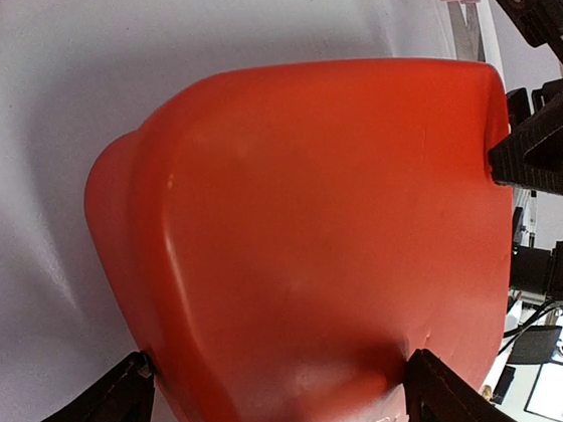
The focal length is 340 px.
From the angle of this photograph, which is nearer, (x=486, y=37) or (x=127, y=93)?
(x=127, y=93)

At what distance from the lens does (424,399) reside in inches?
3.16

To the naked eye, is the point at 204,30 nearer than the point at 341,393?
No

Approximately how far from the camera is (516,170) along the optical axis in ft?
0.403

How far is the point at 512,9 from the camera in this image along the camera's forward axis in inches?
5.73

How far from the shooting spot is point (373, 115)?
80 millimetres

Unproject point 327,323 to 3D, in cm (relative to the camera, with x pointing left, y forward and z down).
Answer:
(-1.1, 7.7, 2.6)

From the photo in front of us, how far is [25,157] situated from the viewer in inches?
2.88

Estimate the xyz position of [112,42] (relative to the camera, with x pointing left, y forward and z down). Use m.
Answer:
(0.050, 0.084, -0.049)

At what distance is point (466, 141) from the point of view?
0.371 feet

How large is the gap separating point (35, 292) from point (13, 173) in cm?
3.4

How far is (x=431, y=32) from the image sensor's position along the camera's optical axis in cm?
21.3

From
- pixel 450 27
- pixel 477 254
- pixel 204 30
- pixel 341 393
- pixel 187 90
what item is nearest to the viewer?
pixel 187 90

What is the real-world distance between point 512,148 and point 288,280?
11.7 cm

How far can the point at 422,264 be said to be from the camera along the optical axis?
0.099m

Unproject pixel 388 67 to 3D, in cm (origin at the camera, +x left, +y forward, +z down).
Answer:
(-2.9, 8.4, -3.9)

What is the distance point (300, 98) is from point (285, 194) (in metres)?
0.020

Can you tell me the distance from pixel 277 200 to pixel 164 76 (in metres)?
0.062

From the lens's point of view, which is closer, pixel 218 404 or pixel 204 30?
pixel 218 404

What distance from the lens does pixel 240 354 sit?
0.064 meters

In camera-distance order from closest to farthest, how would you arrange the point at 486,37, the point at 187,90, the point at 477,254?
1. the point at 187,90
2. the point at 477,254
3. the point at 486,37

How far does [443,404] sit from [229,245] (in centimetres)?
6.6
